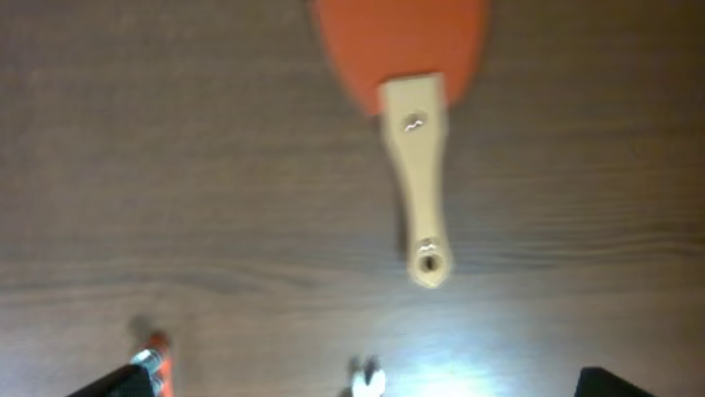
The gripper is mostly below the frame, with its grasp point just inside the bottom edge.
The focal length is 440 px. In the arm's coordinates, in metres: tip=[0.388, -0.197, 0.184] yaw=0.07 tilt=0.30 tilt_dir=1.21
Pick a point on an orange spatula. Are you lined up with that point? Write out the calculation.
Orange spatula: pixel (400, 30)
Going straight down, the gripper lands at: (323, 234)
Gap right in the picture ≈ 0.046 m
Gap up in the picture ≈ 0.123 m
Picture right, in the arm's axes = (cos(yaw), sin(yaw)) = (cos(0.07), sin(0.07)) = (0.998, 0.070)
Picture up, in the arm's axes = (-sin(yaw), cos(yaw)) = (-0.070, 0.998)
Move = gap right * picture right + gap up * picture up = 0.046 * (0.998, 0.070) + 0.123 * (-0.070, 0.998) = (0.037, 0.126) m
Goal = tip + move = (0.388, -0.197) + (0.037, 0.126) = (0.425, -0.071) m
Length of the move = sqrt(0.037^2 + 0.126^2) = 0.131 m
Lined up (within 0.02 m)? 0.131 >= 0.02, so no
